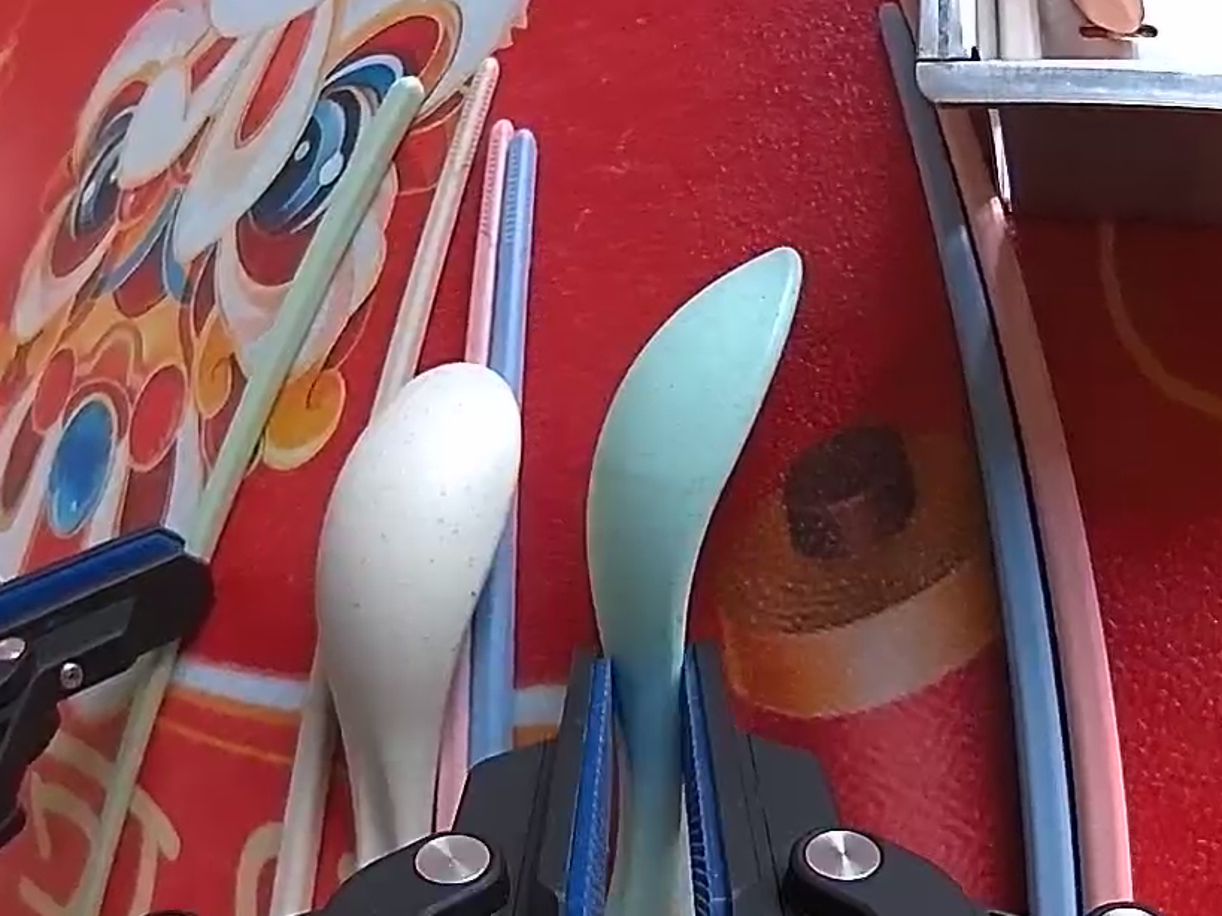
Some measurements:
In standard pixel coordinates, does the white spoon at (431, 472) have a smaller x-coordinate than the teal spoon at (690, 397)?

yes

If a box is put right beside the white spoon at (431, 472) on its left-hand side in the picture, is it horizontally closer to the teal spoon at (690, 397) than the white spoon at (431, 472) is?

no

